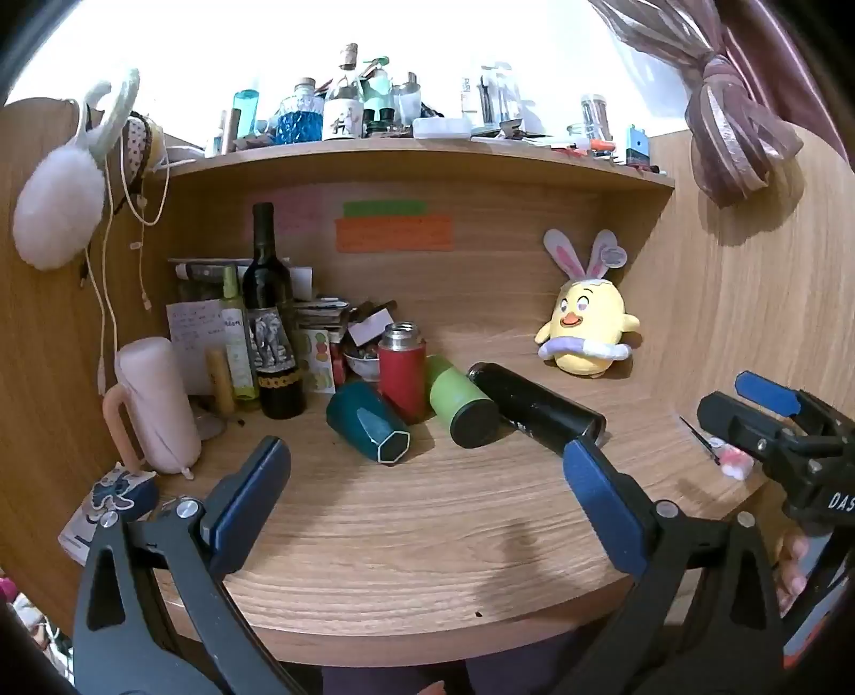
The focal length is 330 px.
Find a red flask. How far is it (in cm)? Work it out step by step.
Location: (402, 350)
Edges: (379, 373), (424, 372)
Span in the image = sqrt((424 - 379)^2 + (373 - 372)^2) = 45 px
Real span: about 5.7 cm
Distance from the camera = focal length * real span / span in the image = 330 * 5.7 / 45 = 41.8 cm
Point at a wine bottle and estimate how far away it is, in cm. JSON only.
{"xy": [268, 298], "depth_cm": 37.7}
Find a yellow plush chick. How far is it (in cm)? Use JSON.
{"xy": [586, 326], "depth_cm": 50.9}
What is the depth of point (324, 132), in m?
0.329
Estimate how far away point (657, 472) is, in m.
0.300
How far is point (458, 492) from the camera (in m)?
0.308
